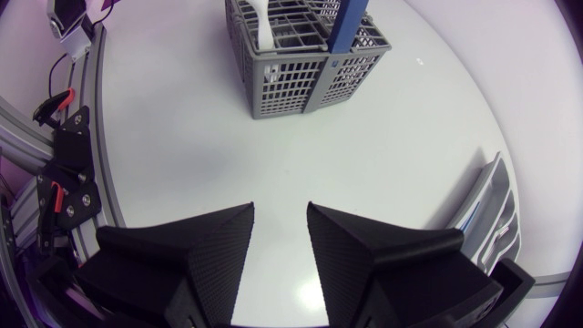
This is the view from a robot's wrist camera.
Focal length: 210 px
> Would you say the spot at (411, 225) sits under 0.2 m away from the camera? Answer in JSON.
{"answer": false}
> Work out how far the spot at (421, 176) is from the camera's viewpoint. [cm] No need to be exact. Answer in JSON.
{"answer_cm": 27}
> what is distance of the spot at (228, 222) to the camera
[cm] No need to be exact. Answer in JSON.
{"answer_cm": 7}
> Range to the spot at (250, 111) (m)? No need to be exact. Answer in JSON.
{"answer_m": 0.26}
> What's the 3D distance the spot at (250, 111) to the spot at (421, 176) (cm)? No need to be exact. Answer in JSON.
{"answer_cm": 27}
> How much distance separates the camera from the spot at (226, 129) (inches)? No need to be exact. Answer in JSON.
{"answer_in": 10}
